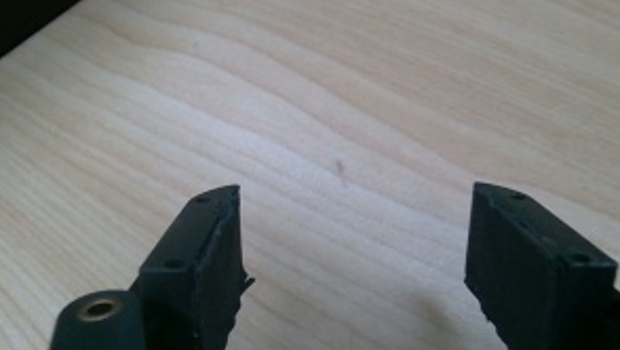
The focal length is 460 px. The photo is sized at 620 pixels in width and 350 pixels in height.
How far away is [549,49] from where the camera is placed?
166 mm

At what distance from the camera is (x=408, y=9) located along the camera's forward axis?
0.589ft

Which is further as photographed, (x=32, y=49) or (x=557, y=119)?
(x=32, y=49)

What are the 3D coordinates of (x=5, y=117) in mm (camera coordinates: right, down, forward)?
(-104, -20, 157)

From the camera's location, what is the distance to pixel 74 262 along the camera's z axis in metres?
0.128

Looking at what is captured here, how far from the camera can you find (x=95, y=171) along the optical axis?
0.144m

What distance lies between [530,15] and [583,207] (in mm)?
84

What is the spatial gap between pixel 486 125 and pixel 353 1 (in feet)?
0.247

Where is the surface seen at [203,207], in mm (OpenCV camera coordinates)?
(-20, 6, 88)

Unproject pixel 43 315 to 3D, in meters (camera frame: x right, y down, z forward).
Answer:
(-0.070, 0.037, 0.120)

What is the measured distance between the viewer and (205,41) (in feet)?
0.572

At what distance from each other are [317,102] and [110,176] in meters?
0.070

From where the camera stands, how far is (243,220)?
133 mm

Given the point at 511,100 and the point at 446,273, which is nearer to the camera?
the point at 446,273

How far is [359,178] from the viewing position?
14.0 centimetres

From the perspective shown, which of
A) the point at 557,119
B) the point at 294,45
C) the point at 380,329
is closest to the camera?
the point at 380,329

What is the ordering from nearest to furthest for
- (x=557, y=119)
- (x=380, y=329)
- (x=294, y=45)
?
(x=380, y=329) → (x=557, y=119) → (x=294, y=45)

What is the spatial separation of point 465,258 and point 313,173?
50 mm

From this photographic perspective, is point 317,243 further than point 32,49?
No

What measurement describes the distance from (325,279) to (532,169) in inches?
2.85

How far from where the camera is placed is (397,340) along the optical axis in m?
0.114

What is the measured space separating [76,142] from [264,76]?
0.066 m

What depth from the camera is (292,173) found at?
0.141 m
